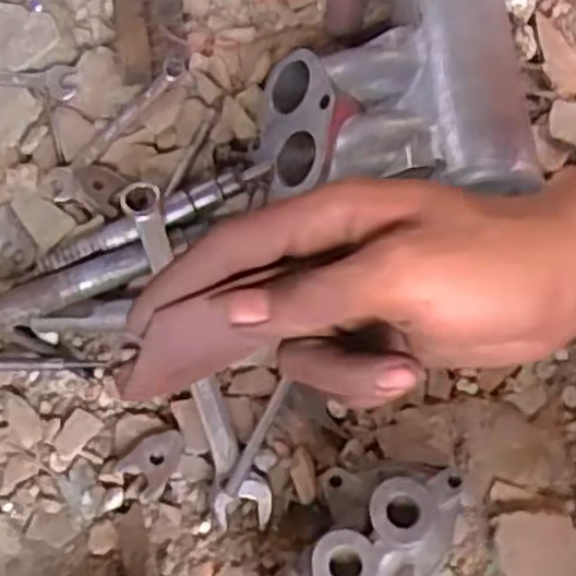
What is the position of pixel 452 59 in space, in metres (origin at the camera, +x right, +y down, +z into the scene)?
(0.100, -0.140, 0.522)

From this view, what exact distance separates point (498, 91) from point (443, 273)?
28.1cm

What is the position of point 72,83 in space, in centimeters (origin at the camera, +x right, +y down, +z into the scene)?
(-14.8, -14.0, 57.8)

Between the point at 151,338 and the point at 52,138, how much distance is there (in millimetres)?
320

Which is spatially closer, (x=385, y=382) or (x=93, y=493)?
(x=385, y=382)

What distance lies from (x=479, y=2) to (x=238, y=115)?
17.2cm

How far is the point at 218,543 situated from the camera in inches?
19.34

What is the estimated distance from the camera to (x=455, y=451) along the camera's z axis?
0.509m

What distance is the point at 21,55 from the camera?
0.585 metres

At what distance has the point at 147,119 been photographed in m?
0.579

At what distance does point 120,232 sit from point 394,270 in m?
0.289

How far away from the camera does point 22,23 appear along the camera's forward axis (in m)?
0.586

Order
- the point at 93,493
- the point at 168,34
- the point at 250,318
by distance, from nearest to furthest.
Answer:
the point at 250,318 < the point at 93,493 < the point at 168,34

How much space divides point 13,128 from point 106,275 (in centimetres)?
14.1

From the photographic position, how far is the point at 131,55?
1.879 ft

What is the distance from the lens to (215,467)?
19.91 inches

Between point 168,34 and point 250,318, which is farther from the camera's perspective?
point 168,34

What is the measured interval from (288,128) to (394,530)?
24.8 centimetres

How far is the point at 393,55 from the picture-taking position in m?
0.541

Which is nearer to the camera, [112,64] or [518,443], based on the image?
[518,443]

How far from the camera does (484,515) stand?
19.50 inches

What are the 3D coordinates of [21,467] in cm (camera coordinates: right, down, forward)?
(-15.3, 10.2, 50.3)

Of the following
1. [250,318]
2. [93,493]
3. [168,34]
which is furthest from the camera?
[168,34]
